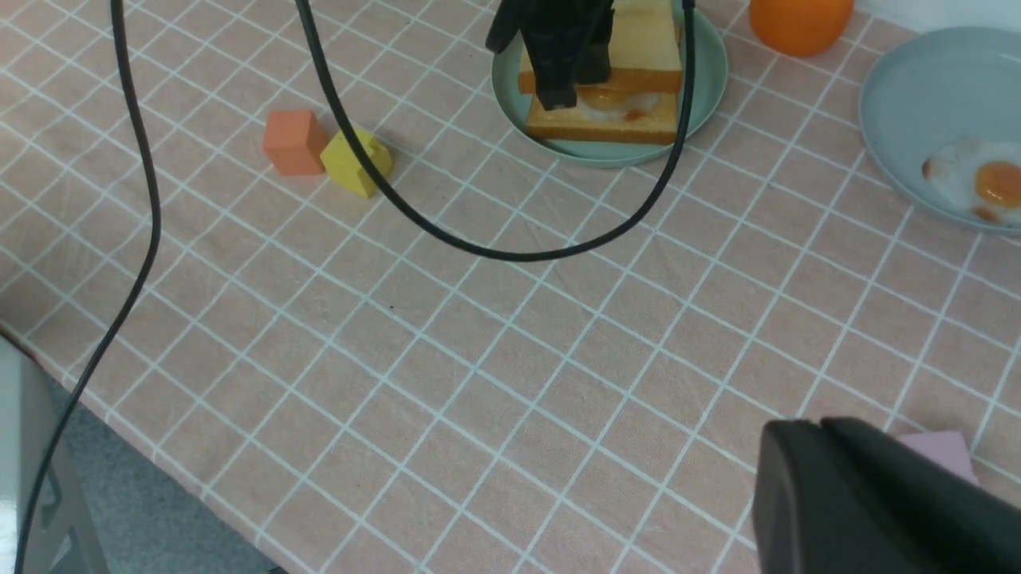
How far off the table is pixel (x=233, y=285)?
approx. 0.0 in
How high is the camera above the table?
approx. 18.1 in
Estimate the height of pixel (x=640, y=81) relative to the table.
approx. 1.6 in
